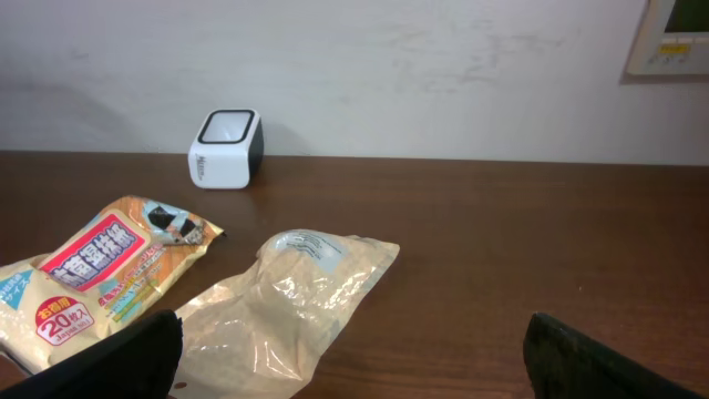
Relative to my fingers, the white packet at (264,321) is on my left.
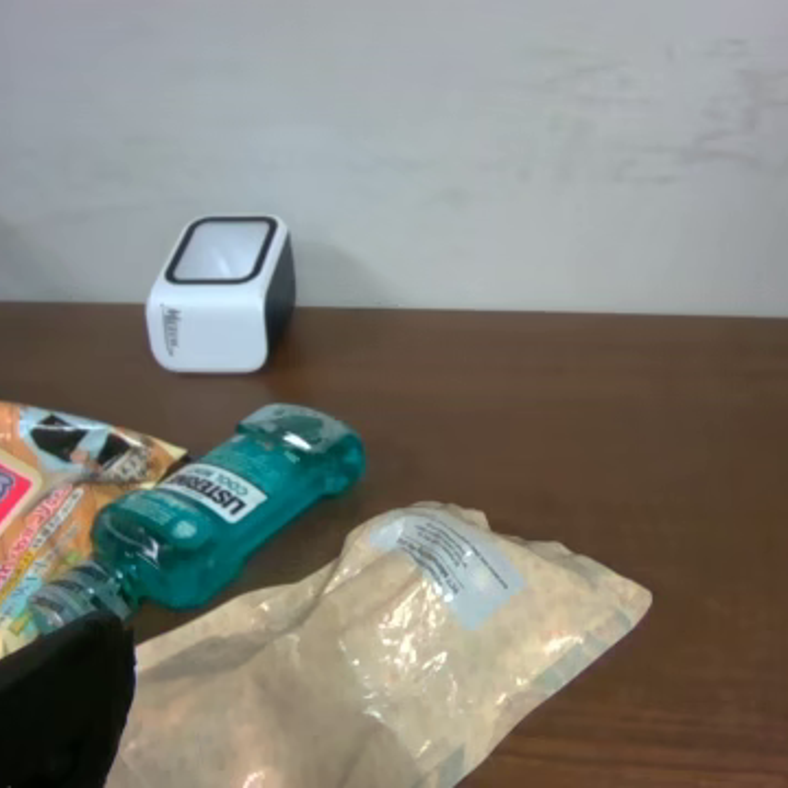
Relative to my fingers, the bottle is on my left.
